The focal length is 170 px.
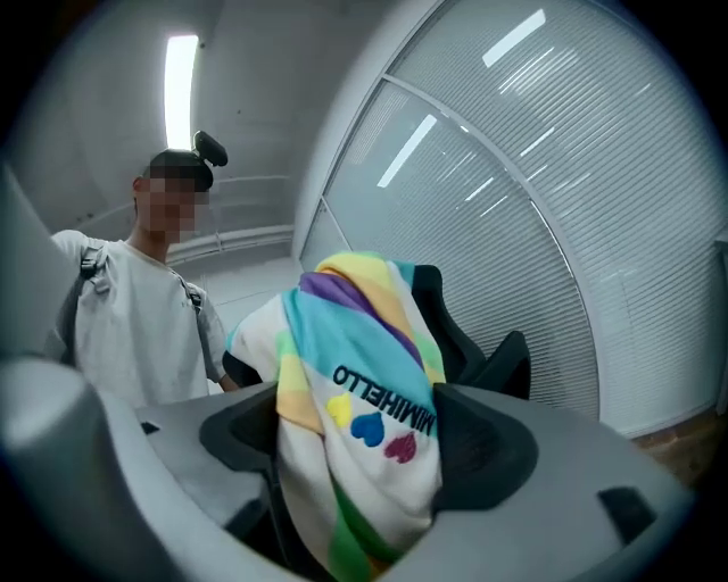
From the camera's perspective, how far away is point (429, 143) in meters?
0.636

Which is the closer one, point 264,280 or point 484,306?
point 484,306

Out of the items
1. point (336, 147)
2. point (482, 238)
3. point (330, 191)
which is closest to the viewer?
point (482, 238)

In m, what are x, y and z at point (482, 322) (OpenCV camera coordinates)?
(0.560, 0.124, 0.713)

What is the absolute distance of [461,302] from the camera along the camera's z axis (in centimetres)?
78.0

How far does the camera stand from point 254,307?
1912 millimetres

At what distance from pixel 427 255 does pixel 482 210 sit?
13.53 inches

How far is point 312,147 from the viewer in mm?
1317

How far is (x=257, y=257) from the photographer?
224.0 centimetres

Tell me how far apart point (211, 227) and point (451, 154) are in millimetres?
2923

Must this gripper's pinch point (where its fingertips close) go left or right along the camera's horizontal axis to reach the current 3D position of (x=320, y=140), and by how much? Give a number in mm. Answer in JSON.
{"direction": "left", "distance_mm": 385}

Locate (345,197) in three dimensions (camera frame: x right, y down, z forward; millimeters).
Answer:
(-145, -758, 1208)

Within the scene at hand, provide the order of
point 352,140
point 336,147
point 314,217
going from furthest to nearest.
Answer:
point 314,217 → point 336,147 → point 352,140

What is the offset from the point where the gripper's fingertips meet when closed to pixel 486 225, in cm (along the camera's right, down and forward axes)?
(51.2, -34.4, 48.8)

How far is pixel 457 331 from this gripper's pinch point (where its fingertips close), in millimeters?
186

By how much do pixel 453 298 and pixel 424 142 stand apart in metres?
0.792

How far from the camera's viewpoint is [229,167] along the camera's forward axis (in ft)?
4.830

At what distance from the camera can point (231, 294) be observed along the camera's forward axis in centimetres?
186.7

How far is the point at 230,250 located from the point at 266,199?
0.945 meters

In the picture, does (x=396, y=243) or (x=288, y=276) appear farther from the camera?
(x=288, y=276)

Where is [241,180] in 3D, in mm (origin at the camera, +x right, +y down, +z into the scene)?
(-1456, -1380, 1559)

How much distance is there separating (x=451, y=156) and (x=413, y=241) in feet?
1.507

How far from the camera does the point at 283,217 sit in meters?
2.321

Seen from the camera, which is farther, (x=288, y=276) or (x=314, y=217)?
(x=288, y=276)

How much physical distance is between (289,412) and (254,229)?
2344mm

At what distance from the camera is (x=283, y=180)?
2.003 m
